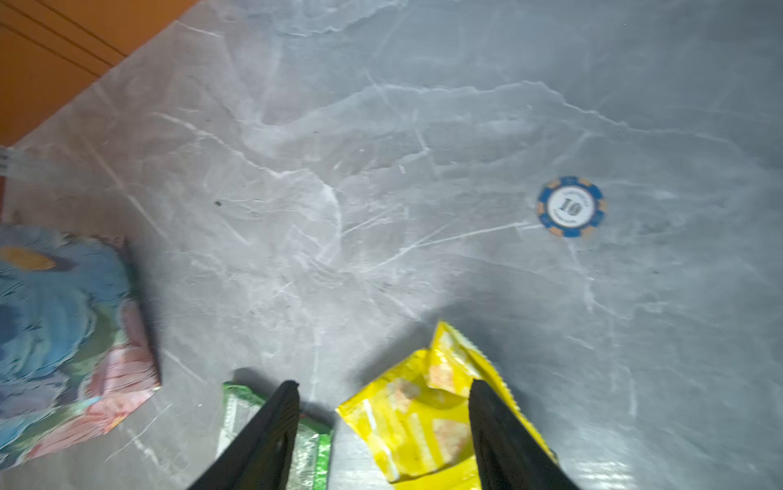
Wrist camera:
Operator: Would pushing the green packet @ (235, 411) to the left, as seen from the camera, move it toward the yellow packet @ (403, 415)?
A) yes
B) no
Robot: B
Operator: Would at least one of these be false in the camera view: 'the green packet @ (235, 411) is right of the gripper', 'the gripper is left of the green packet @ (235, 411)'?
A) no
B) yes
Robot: B
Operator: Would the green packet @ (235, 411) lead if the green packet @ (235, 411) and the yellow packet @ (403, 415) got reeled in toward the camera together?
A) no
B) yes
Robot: A
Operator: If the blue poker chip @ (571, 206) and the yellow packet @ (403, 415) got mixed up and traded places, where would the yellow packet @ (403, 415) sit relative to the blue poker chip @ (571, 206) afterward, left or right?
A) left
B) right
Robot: B
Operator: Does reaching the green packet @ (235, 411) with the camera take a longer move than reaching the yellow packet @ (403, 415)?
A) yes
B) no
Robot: A
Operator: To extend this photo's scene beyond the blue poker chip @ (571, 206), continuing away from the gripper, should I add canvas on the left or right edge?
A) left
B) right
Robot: B
